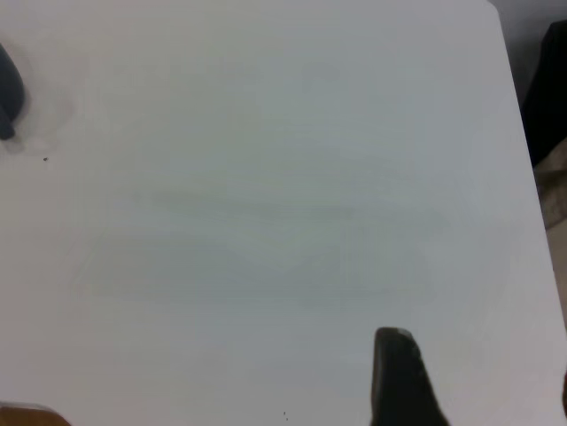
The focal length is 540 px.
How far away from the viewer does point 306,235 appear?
53.4cm

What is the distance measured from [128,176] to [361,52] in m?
0.32

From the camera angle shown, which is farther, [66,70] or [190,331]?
[66,70]

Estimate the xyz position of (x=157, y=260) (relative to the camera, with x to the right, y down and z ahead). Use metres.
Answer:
(-0.115, 0.041, 0.511)

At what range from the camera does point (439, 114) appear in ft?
2.05

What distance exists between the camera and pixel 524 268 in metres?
0.53

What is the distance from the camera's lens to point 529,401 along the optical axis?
0.46 meters

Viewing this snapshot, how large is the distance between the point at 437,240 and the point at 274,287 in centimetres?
17.1

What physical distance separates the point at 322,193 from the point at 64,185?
26.2cm

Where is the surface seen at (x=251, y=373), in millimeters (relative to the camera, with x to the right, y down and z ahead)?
(-23, 133, 462)

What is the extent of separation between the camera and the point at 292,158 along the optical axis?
58.2 centimetres

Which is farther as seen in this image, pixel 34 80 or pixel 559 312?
pixel 34 80

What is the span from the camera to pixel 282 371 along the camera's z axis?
465 mm

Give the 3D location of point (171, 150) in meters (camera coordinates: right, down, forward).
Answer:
(-0.115, -0.072, 0.577)

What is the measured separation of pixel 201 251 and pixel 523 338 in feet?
1.00

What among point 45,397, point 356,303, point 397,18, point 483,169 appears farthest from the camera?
point 397,18

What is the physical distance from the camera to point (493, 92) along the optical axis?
0.65 m

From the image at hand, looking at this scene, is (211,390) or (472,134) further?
(472,134)

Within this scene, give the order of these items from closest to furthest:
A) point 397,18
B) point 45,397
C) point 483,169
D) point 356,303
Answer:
point 45,397, point 356,303, point 483,169, point 397,18

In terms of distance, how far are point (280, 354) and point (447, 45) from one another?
1.472 ft

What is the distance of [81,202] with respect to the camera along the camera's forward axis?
1.768 feet

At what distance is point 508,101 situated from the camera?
63.9 cm

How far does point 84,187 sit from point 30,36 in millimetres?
234
